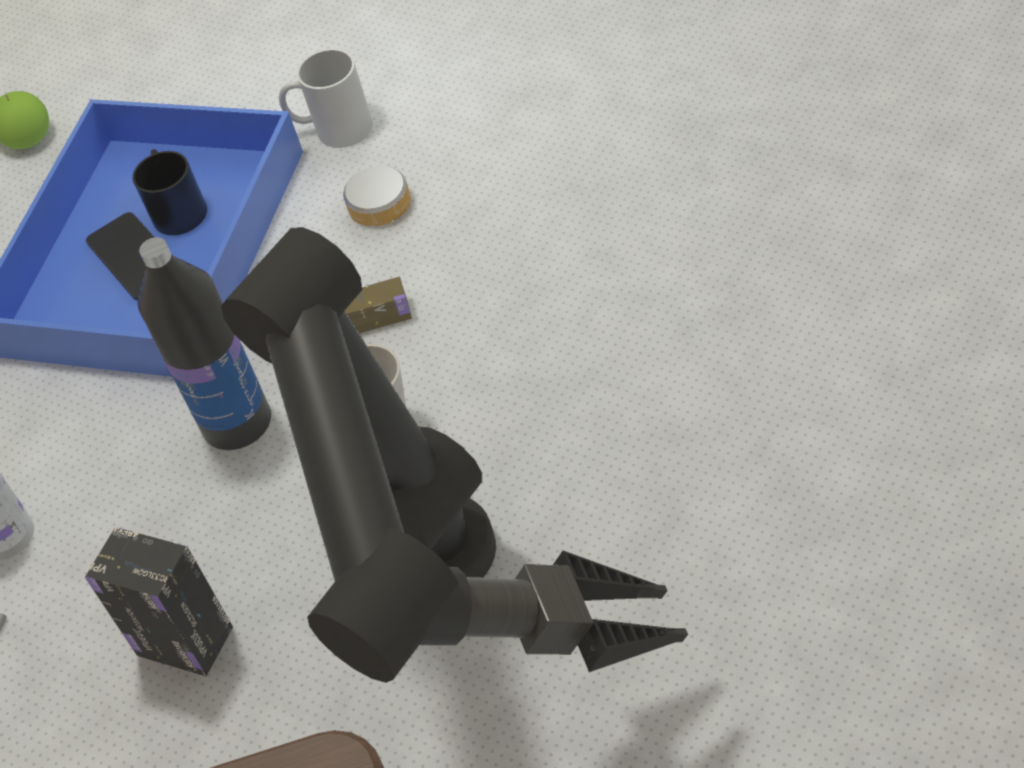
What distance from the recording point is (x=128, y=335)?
7.071 ft

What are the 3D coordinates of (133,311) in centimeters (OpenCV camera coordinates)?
(-48.8, -9.4, 228.0)

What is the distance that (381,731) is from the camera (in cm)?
184.4

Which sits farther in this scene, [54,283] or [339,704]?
[54,283]

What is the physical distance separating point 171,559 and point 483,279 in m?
0.59

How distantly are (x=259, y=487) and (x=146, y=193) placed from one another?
0.47 m

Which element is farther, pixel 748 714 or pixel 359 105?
pixel 359 105

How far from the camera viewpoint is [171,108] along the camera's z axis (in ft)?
7.90

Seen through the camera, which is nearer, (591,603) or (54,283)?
(591,603)

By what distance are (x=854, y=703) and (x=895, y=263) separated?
0.59 metres

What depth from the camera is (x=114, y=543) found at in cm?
184.6

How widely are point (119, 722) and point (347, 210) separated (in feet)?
2.50

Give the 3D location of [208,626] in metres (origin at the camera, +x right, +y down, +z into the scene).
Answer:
(-0.327, 0.261, 1.903)

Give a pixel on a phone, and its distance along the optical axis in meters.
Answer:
[122, 250], 2.342 meters

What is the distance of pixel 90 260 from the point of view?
7.719 feet

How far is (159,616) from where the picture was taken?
1.83 metres

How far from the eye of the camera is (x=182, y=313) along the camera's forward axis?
1.93 meters

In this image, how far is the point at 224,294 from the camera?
2234 mm
